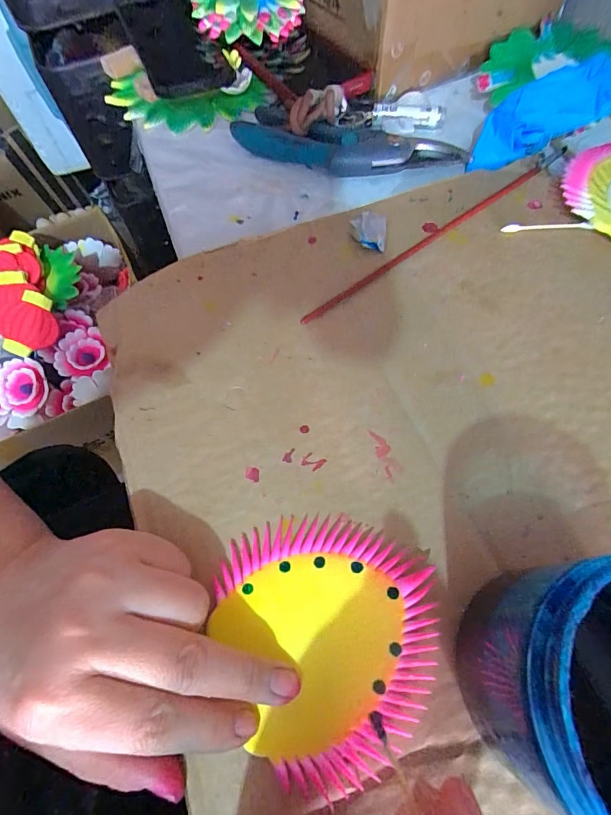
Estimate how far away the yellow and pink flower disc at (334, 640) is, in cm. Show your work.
Edge pixels: (325, 518), (325, 804)
Physical size ≈ 12.9 cm
Size in pixels = 804 - 518 = 286 px
Focal length ≈ 390 px
Distance from the camera = focal length * physical size / size in pixels = 390 * 12.9 / 286 = 17.6 cm
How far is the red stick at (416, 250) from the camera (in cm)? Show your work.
Edge pixels: (302, 323), (539, 167)
Physical size ≈ 20.5 cm
Size in pixels = sqrt((539 - 302)^2 + (323 - 167)^2) = 284 px
Distance from the camera = focal length * physical size / size in pixels = 390 * 20.5 / 284 = 28.2 cm
